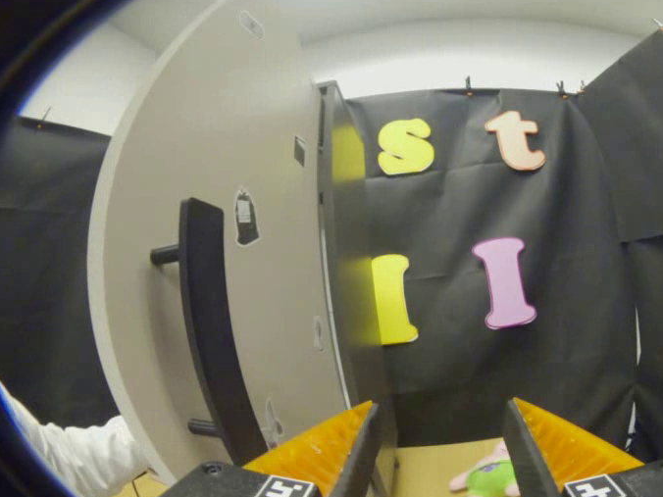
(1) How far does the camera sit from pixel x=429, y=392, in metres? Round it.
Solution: roughly 0.80 m
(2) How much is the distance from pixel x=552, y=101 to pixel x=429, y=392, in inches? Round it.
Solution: roughly 48 in
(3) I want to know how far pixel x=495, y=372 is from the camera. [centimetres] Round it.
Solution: roughly 73 cm
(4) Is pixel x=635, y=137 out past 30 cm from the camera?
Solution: yes
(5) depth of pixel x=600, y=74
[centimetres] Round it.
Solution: roughly 60 cm
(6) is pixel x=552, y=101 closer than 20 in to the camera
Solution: no
